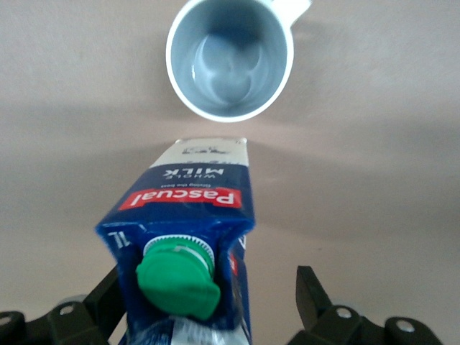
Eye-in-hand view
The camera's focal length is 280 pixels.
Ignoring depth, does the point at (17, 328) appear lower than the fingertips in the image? yes
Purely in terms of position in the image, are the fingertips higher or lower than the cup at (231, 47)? lower
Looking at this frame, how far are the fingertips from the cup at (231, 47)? roughly 8.1in
